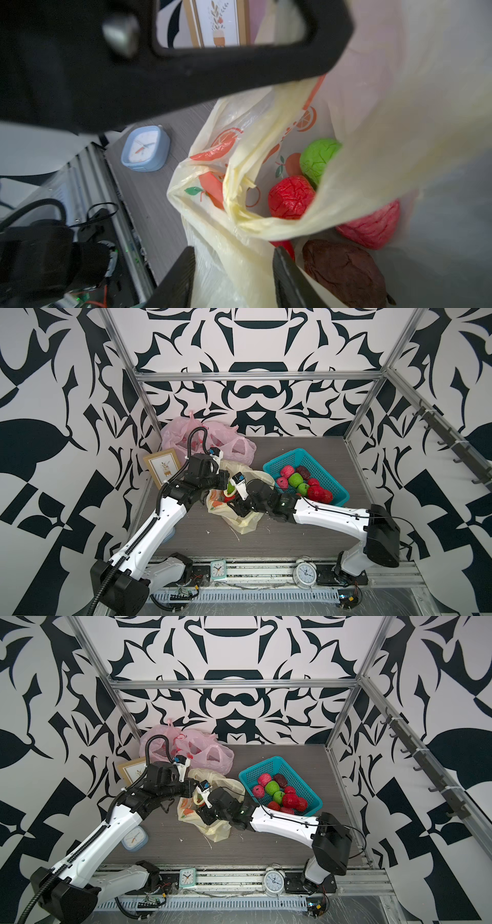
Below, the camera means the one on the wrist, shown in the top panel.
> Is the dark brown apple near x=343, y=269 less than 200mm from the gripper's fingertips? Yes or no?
Yes.
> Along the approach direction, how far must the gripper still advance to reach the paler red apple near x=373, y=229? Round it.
About 7cm.
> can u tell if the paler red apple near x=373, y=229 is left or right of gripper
Right.
